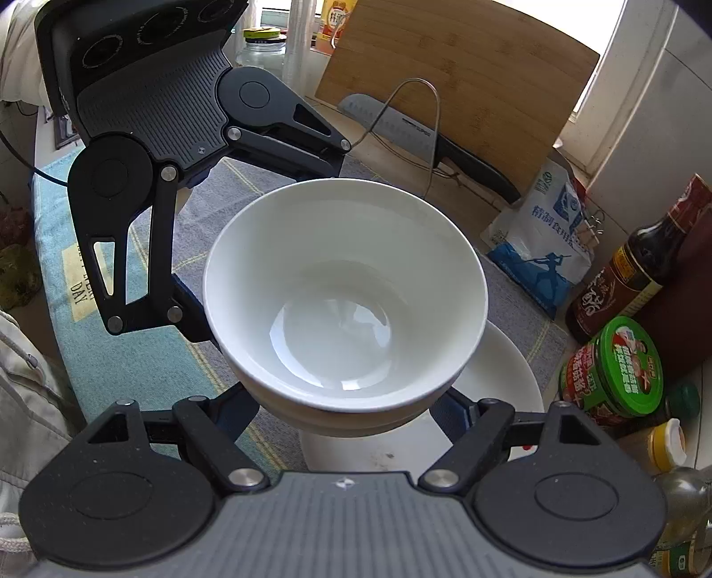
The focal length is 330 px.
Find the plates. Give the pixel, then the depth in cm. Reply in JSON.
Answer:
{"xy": [502, 377], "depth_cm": 25.9}

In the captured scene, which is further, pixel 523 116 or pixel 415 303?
pixel 523 116

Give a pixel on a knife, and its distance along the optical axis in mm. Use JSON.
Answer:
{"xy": [423, 133], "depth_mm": 382}

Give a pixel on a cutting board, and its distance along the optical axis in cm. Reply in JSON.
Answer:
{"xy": [459, 84], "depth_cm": 33.9}

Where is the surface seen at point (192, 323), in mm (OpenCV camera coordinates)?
(-68, 8, 138)

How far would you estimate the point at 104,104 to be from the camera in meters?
0.101

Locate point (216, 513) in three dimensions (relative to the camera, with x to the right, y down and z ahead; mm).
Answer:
(-22, 36, 46)

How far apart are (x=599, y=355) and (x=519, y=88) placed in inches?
12.46

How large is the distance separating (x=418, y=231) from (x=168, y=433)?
12.3 centimetres

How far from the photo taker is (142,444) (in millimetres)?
64

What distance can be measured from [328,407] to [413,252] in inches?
3.26

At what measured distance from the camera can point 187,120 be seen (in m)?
0.127

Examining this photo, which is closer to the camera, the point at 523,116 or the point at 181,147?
the point at 181,147

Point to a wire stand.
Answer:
[418, 111]

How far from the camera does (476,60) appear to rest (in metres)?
0.311

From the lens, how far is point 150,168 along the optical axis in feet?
0.393

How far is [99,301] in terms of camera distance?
0.363ft

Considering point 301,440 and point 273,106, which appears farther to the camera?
point 301,440

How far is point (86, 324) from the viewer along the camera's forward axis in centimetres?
24.5

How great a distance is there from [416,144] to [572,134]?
26.3cm

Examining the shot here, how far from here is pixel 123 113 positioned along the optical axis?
0.108m
